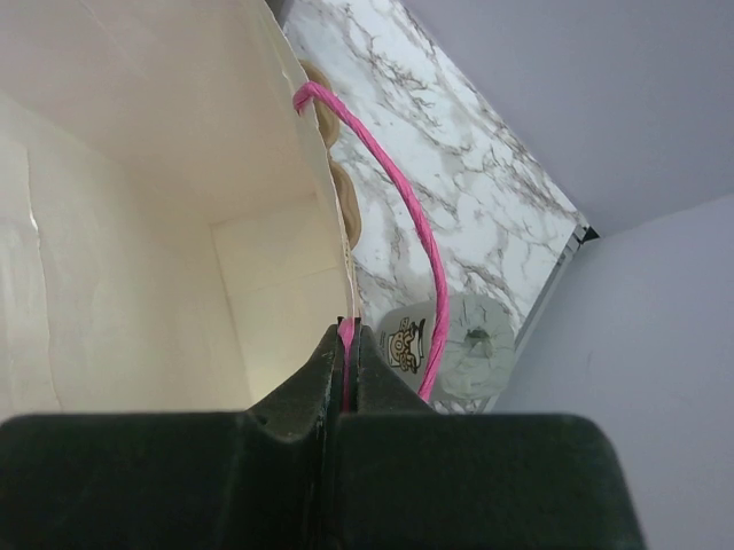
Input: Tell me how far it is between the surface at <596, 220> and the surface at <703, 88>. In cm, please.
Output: The distance is about 24.6 centimetres.
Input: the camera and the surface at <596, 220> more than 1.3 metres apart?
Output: no
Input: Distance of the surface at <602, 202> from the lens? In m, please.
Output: 0.687 metres.
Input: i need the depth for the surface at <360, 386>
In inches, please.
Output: 3.7 inches.
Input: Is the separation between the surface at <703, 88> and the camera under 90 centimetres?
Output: yes
